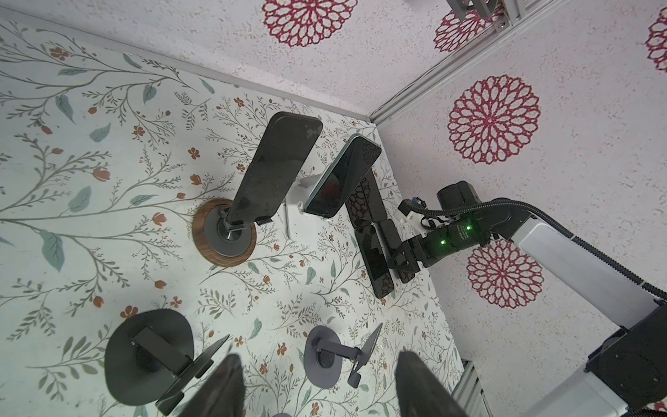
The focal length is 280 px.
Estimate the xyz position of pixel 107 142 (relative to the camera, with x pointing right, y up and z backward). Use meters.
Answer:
(-0.269, 0.074, -0.324)

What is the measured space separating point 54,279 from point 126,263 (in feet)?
0.188

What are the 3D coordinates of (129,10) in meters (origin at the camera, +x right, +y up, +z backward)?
(-0.277, 0.252, -0.369)

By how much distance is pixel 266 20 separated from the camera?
0.468 m

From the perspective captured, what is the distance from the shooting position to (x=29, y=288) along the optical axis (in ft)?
0.785

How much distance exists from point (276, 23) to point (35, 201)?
41.1 cm

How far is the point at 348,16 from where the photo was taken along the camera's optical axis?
52.1cm

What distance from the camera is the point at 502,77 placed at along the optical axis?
2.369ft

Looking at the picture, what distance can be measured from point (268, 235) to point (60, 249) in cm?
24.4

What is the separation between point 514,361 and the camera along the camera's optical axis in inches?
29.74

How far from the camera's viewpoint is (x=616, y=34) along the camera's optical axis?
592 mm

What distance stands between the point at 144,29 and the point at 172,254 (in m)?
0.314

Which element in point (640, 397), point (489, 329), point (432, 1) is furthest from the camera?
point (489, 329)

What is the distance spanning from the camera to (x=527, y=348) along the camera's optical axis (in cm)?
73.4

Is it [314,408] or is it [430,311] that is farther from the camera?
[430,311]

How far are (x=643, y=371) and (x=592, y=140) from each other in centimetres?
45.3

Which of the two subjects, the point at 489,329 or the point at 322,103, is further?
the point at 489,329

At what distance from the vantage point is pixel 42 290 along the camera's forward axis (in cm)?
24.5

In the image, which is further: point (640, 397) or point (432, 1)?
point (432, 1)

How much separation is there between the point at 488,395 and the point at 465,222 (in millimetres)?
550

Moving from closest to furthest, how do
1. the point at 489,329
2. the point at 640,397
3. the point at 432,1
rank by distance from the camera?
the point at 640,397, the point at 432,1, the point at 489,329

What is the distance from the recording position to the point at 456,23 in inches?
25.59

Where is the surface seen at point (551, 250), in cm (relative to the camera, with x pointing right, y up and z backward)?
(35.6, -6.5, -47.0)
